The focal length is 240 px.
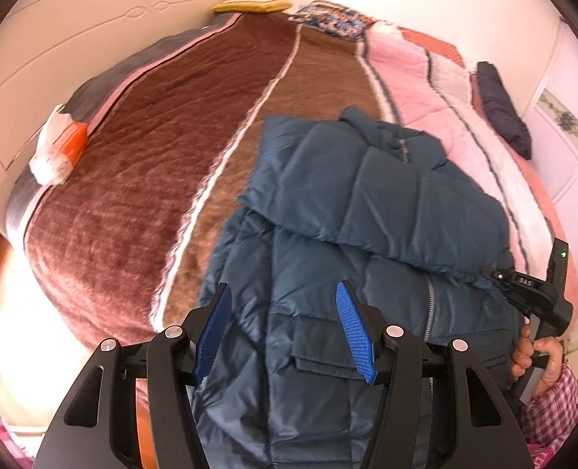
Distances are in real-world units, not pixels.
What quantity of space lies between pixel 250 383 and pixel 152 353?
0.392ft

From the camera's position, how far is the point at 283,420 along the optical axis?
0.420ft

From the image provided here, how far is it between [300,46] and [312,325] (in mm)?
1000

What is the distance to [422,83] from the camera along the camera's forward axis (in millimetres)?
763

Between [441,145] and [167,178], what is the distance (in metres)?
0.48

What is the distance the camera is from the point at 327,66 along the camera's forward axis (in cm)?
59.3

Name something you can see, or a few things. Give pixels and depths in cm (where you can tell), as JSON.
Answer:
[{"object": "headboard", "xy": [57, 49]}, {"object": "folded dark garment", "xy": [503, 107]}, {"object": "dark teal puffer jacket", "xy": [364, 199], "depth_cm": 21.4}, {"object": "pink blanket", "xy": [421, 84], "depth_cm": 73.9}, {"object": "brown velvet blanket", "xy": [141, 168], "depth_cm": 27.7}]

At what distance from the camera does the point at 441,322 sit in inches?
7.84

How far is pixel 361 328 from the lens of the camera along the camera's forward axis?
3.22 inches

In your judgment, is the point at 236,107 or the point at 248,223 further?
the point at 236,107

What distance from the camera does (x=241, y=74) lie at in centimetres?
45.9

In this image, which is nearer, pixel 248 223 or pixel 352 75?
pixel 248 223

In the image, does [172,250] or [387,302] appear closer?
[387,302]

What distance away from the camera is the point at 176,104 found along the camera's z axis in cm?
35.4

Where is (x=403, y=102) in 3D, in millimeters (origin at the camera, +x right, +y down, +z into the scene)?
(323, -367, 526)

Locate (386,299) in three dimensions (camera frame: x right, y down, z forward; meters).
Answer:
(0.088, 0.059, 0.196)

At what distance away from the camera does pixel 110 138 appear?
28.9 cm

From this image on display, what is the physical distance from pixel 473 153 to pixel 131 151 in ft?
2.52
